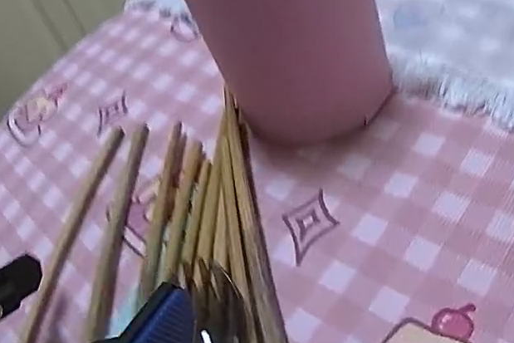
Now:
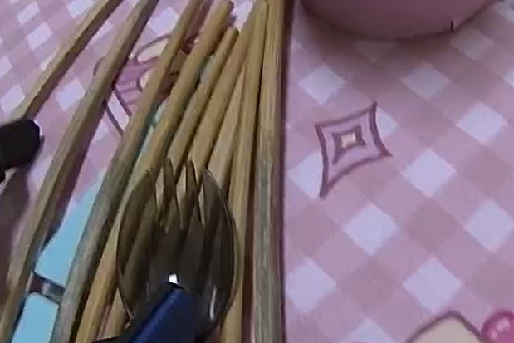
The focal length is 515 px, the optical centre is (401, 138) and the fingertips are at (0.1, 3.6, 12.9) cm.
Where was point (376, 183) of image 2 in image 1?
[334, 245]
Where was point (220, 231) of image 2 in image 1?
[231, 300]
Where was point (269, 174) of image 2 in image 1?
[257, 257]
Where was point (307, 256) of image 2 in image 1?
[297, 305]
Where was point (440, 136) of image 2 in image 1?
[373, 201]
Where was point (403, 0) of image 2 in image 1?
[325, 113]
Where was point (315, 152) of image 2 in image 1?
[286, 235]
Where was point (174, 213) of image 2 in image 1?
[196, 295]
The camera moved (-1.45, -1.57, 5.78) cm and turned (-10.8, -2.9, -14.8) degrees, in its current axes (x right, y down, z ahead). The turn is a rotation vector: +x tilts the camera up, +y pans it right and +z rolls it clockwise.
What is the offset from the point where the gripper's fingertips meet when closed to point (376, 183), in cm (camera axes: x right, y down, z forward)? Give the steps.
Same point in image 1: (334, 245)
Lens distortion: small
Without the rotation = (334, 245) rotated by (10.8, 2.9, 14.8) degrees = (349, 130)
Parallax in y = 130 - 183 = -53 px
Pixels from centre = 130 - 138 = -8 px
Depth = (focal length · move down - pixels from centre · move ahead) / parallax = (515 · (-1.57) - (-8) · 5.78) / (-53) = (-808.55 - (-46.24)) / (-53) = -762.31 / (-53) = 14.4 cm
Right of the camera = (x - centre x) · depth / focal length = (376 - 401) · 14.4 / 515 = -0.7 cm
Down from the camera = (y - centre y) · depth / focal length = (183 - 138) · 14.4 / 515 = 1.3 cm
From the fingertips = (right, down, depth) - fingertips = (-0.7, 1.3, 14.4) - (0.1, 3.6, 12.9) = (-0.8, -2.3, 1.5) cm
Would closing now pinch that exact spot? no
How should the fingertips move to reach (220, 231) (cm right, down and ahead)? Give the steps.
Same point in image 1: (231, 300)
Lens distortion: too large to triangulate
Depth ≈ 12.9 cm
Right of the camera ≈ -4.8 cm
Down from the camera ≈ 2.5 cm
From the fingertips = (right, down, depth) - fingertips = (-4.8, 2.5, 12.9) - (0.1, 3.6, 12.9) = (-4.9, -1.1, 0.0) cm
Would closing now pinch that exact spot? maybe
